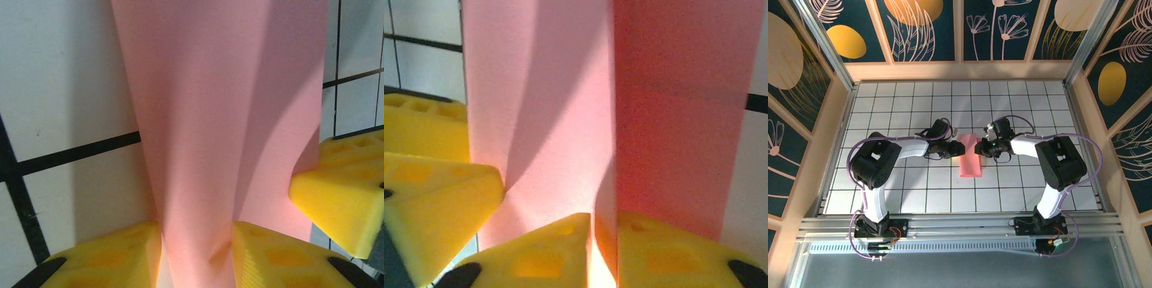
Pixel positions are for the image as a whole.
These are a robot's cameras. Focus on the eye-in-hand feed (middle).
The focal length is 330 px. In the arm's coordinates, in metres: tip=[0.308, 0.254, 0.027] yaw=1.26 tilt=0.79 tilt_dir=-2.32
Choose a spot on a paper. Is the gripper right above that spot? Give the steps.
Paper: at (685, 39)
Going straight down, the gripper lands at: (603, 227)
Error right in the picture: about 0.018 m
Error up in the picture: about 0.053 m
Picture right, in the arm's axes = (cos(yaw), sin(yaw)) = (cos(1.26), sin(1.26)) = (0.306, 0.952)
Picture up, in the arm's axes = (-sin(yaw), cos(yaw)) = (-0.952, 0.306)
Move = error right * picture right + error up * picture up = 0.018 * (0.306, 0.952) + 0.053 * (-0.952, 0.306) = (-0.045, 0.033) m
Goal = tip + move = (0.308, 0.254) + (-0.045, 0.033) = (0.263, 0.287) m
Length of the move = sqrt((-0.045)^2 + 0.033^2) = 0.056 m
Lined up (within 0.02 m)? 0.056 >= 0.02, so no
